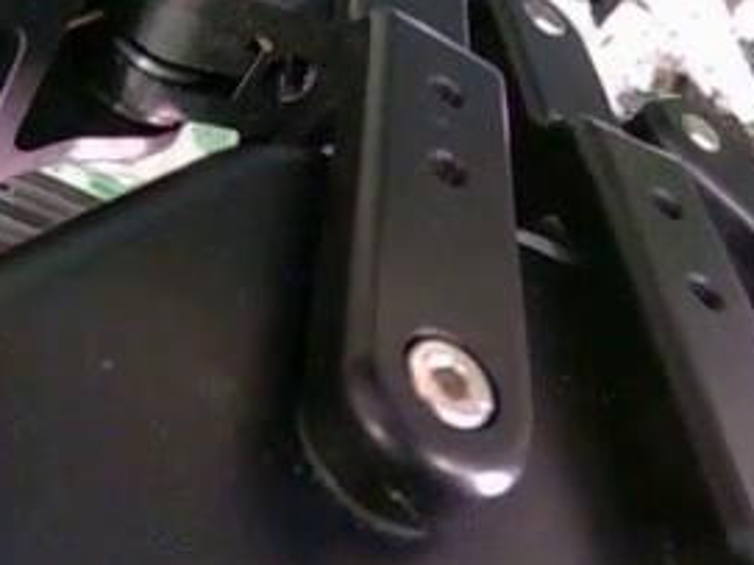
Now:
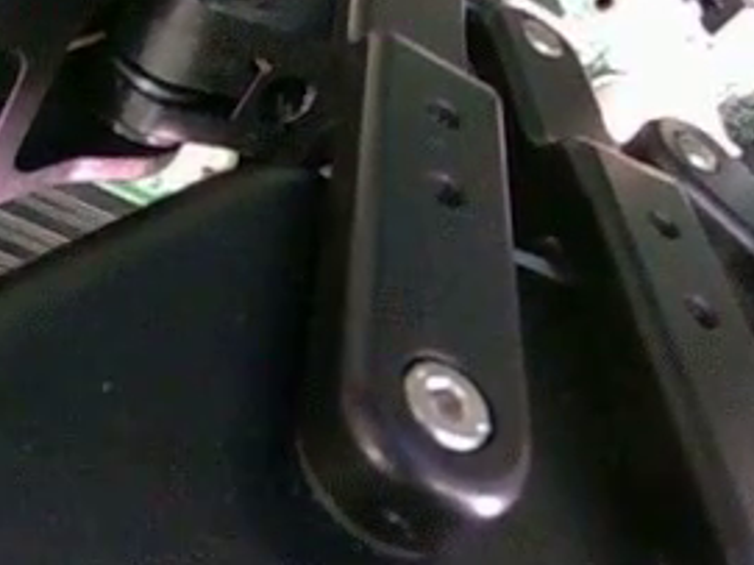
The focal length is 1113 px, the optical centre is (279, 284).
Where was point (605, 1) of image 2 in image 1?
hidden
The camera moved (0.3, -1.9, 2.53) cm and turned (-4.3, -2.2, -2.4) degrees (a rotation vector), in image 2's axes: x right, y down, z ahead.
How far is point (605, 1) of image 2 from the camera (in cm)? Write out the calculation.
Match in image 1: hidden, so can't triangulate
Depth ≈ 16.1 cm
